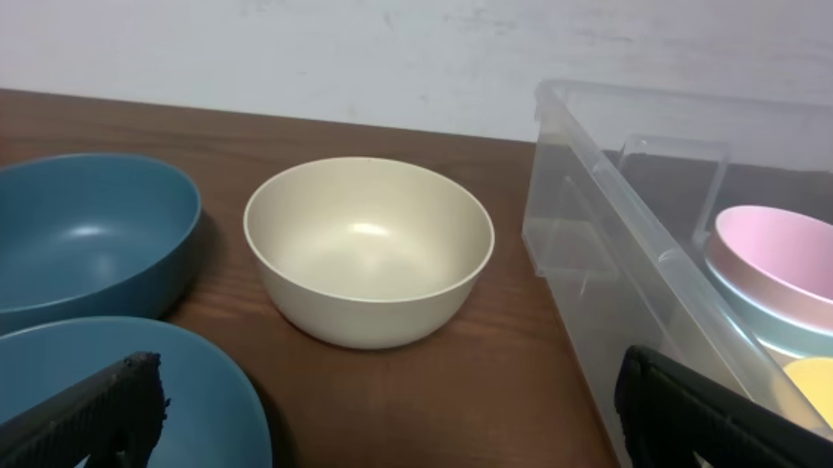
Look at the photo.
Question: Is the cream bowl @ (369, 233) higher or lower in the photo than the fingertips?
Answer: higher

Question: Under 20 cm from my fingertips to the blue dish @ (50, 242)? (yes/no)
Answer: no

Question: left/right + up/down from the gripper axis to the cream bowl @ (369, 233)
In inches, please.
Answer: 0.4 in to the left, then 4.9 in down

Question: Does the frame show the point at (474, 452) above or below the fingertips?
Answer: below

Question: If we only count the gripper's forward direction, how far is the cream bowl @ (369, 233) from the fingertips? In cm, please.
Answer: approx. 27.8 cm

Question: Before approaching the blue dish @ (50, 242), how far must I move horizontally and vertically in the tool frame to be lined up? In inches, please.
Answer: 9.9 in to the left, then 4.3 in down

